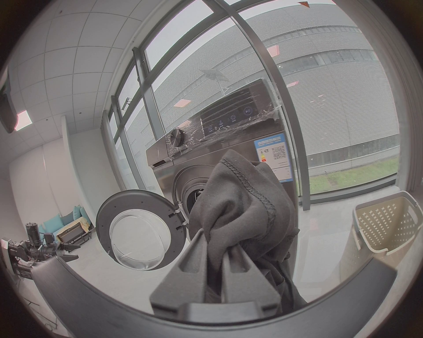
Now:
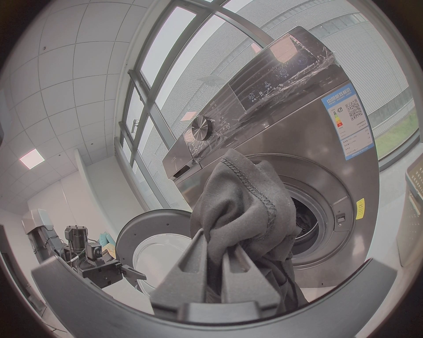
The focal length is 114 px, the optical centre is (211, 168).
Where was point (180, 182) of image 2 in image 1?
[157, 171]
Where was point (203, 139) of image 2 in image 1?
[176, 146]
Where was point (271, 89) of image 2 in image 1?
[222, 127]
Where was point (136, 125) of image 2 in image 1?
[128, 103]
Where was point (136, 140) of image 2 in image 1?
[124, 117]
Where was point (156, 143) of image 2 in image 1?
[142, 124]
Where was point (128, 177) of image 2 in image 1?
[110, 153]
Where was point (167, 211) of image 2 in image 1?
[143, 191]
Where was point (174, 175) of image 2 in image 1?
[154, 165]
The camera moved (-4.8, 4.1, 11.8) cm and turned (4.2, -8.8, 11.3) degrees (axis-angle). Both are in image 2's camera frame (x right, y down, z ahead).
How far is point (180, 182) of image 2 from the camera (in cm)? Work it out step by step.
Same point in image 1: (157, 171)
Lens distortion: small
Corrected for the turn = (157, 171) rotated by (-4.2, 8.8, -11.3) degrees = (179, 187)
Parallax in y = 187 - 182 = 5 px, too small to triangulate
Depth by eye ≈ 43.4 cm
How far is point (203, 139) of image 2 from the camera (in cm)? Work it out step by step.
Same point in image 1: (176, 146)
Lens distortion: small
Corrected for the turn = (176, 146) rotated by (-4.2, 8.8, -11.3) degrees = (192, 160)
Parallax in y = 160 - 139 = 21 px
Pixels from centre = 160 - 168 = -8 px
Depth = (focal length × move down - pixels from centre × move ahead) / parallax = (114 × 4.1 - (-8) × 11.8) / 21 = (467.4 - (-94.4)) / 21 = 561.8 / 21 = 26.8 cm
